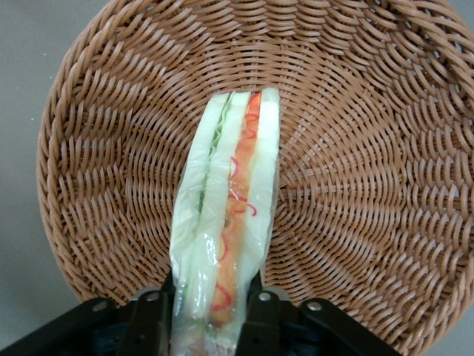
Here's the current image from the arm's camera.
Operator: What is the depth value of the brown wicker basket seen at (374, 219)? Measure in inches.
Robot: 8.5 in
